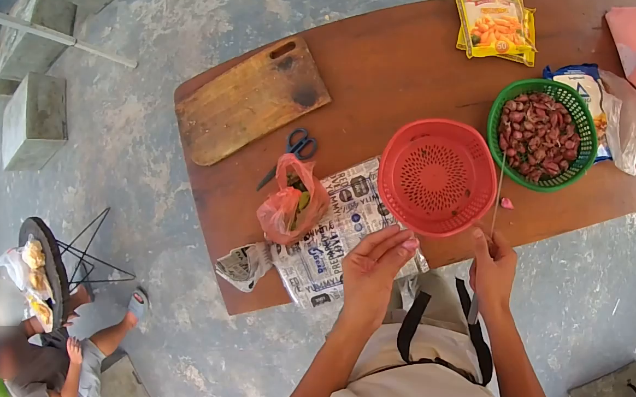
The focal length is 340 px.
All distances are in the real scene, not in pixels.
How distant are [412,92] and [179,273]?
1.537 meters

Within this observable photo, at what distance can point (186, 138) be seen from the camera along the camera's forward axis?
78.9 centimetres

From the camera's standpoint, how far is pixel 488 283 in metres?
0.403

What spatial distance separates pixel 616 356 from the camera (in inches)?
45.23

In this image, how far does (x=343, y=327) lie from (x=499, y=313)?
21.5cm

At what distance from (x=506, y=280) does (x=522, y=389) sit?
6.29 inches

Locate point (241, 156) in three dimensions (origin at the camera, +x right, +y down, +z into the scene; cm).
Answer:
(-18.4, -10.1, 78.0)

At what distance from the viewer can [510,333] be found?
14.71 inches

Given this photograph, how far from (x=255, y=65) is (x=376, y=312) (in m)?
0.608

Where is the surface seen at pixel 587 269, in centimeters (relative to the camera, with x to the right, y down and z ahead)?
(128.0, 31.5, 120.3)

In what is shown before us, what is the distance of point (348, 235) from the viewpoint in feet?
2.233

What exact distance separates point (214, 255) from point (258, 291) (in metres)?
0.147

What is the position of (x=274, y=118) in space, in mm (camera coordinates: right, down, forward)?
(-100, -177, 732)

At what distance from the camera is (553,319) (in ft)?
4.128

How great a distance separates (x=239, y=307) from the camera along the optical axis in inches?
31.06

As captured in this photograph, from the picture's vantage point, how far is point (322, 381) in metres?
0.398

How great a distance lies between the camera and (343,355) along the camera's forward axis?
40.9cm

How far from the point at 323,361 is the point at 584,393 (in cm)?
177.1

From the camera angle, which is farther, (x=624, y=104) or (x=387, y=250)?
(x=624, y=104)
